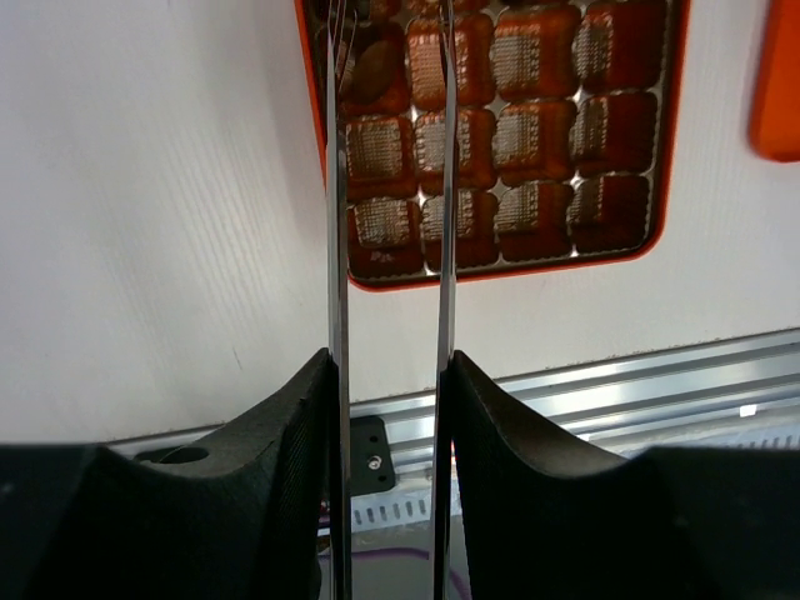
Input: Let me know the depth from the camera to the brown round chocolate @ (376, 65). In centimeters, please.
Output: 24.9 centimeters
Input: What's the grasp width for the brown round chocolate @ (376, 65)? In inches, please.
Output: 0.8 inches
